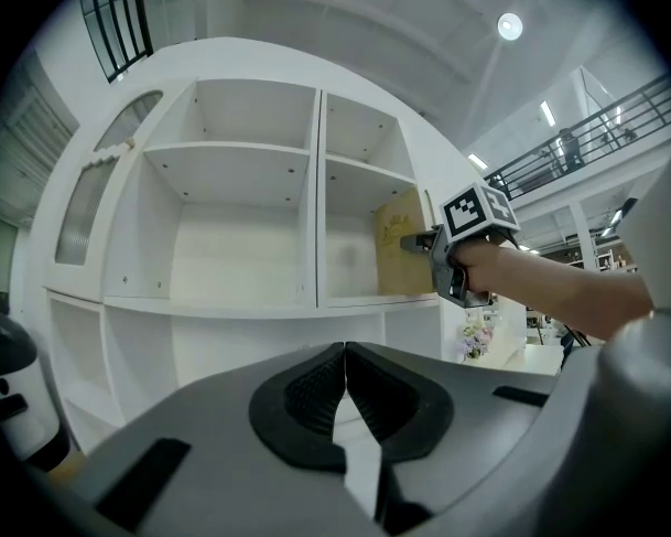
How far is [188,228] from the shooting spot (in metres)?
0.41

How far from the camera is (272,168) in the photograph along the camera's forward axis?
1.106 feet

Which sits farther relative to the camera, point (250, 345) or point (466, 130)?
point (466, 130)

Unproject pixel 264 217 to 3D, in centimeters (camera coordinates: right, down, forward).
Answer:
(-22.7, -16.2, 50.0)

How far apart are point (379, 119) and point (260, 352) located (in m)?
0.85

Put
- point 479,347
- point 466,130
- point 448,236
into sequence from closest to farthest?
point 448,236, point 479,347, point 466,130

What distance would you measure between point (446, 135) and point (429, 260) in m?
4.92

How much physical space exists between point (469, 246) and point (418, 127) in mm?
1371

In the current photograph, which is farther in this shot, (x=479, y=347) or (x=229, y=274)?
(x=479, y=347)

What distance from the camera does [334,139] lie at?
0.55 m

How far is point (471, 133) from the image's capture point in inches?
103.60

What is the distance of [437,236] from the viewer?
21.5 centimetres

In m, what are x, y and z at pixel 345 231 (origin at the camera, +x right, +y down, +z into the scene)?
(0.035, -0.132, 0.574)

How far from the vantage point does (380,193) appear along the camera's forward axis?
443mm

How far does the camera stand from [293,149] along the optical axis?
0.979 feet

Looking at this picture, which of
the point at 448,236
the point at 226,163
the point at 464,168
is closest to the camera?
the point at 448,236

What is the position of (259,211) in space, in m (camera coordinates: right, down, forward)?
(-0.247, -0.184, 0.496)

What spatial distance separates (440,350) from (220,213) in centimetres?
72.6

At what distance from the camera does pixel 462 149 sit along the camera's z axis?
10.040ft

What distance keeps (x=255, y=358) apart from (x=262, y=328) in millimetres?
95

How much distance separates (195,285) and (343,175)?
1.661 feet

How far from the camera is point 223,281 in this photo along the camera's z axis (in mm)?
432

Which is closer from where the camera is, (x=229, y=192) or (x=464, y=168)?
(x=229, y=192)
